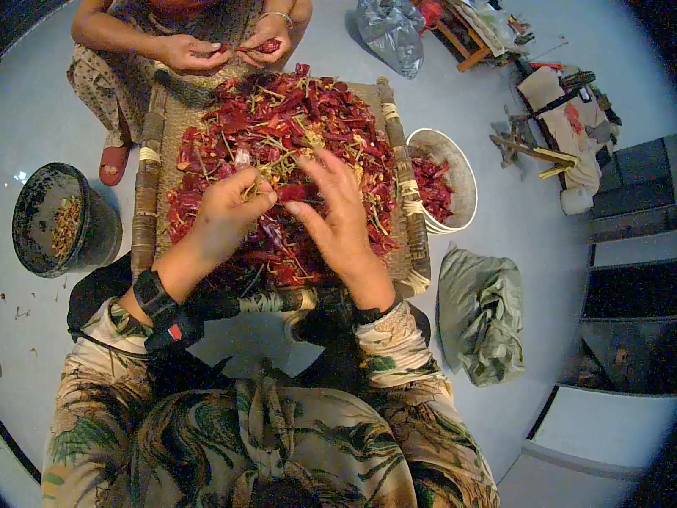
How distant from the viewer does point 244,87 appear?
47.7cm

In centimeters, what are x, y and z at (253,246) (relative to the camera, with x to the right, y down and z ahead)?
(-14.3, -1.3, 42.2)

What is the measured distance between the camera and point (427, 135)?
2.296 feet

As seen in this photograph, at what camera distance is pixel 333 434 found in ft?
0.696

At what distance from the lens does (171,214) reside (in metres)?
0.368

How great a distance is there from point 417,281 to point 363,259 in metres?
0.253

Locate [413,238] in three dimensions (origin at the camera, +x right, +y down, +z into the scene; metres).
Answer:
(0.163, -0.033, 0.547)

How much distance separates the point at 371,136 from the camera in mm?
513

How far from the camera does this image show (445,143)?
693mm

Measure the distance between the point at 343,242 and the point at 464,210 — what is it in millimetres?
607

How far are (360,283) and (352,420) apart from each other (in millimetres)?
162

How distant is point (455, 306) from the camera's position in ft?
3.009

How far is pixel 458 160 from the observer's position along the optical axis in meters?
0.716

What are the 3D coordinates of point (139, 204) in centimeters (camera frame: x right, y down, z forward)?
(-30.6, -7.8, 31.2)

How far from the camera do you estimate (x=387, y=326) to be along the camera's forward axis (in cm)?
32.9
